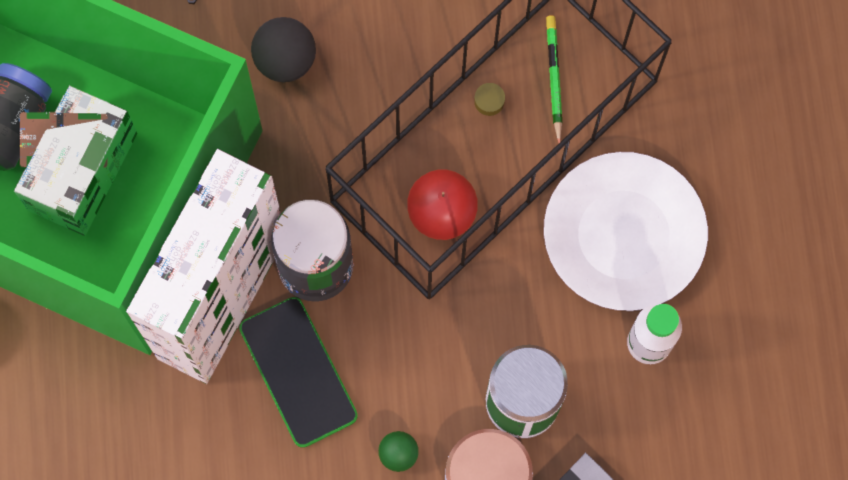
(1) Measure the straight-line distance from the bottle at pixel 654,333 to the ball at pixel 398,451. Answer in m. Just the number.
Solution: 0.27
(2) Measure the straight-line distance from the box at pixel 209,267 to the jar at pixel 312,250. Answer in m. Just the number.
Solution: 0.14
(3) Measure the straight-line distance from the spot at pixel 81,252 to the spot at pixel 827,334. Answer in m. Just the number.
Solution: 0.76
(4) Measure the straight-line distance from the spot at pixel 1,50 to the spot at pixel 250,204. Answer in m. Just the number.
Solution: 0.43
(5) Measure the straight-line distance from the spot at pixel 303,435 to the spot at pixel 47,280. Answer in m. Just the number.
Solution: 0.31
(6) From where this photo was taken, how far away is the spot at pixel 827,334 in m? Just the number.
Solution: 1.99
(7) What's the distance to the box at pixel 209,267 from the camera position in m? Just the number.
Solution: 1.77
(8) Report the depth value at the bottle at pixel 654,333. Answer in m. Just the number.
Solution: 1.89
